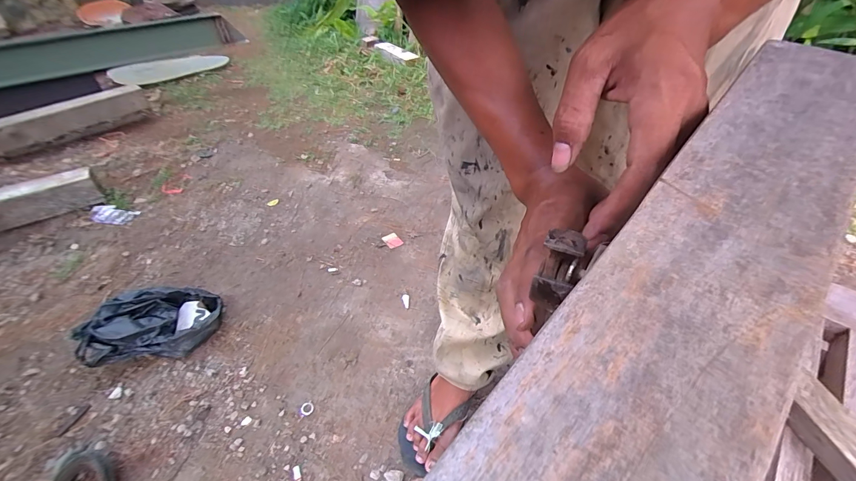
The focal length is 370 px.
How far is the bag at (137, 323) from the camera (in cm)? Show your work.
Edge pixels: (71, 332), (222, 315)
True size ≈ 34.9 cm
Size in the image = √((222 − 71)² + (332 − 315)²) = 152 px
Distance from the camera = focal length × true size ÷ size in the image = 370 × 34.9 ÷ 152 = 85.0 cm
